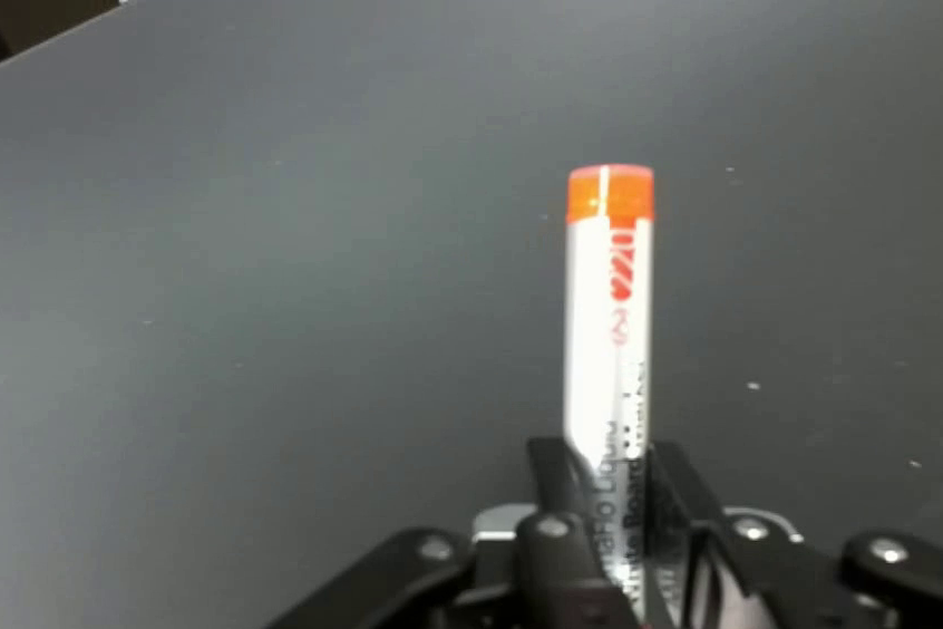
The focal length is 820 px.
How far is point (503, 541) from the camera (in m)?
0.134
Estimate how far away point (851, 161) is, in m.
0.280
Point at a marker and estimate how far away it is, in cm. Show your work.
Pixel: (609, 187)
Edge pixels: (564, 390), (646, 392)
Size in pixels = √((646 − 564)² + (392 − 390)²) = 82 px
Actual size ≈ 1.7 cm
Depth = focal length × actual size ÷ size in pixels = 820 × 1.7 ÷ 82 = 17.0 cm
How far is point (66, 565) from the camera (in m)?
0.213
